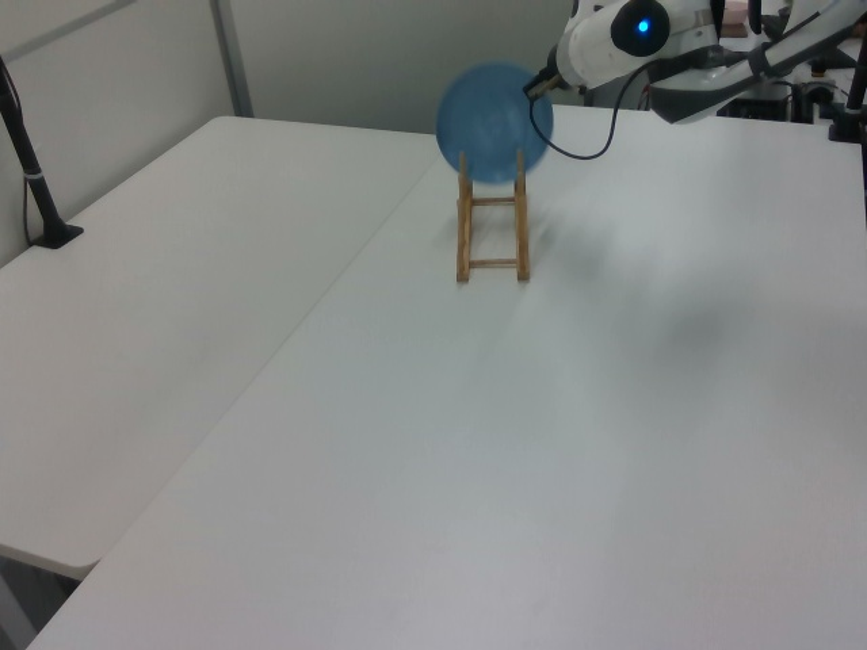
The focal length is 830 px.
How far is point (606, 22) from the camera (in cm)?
102.0
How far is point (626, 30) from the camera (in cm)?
100.5
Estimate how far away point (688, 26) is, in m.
1.05
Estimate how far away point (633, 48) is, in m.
1.01
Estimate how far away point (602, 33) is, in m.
1.03
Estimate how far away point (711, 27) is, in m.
1.07
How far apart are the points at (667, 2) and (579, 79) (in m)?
0.15
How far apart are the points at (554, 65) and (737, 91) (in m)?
0.27
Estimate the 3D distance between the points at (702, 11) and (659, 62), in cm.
8.0
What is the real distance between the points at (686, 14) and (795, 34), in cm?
14.0
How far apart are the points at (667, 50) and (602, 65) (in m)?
0.09
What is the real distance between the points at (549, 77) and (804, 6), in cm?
37.6
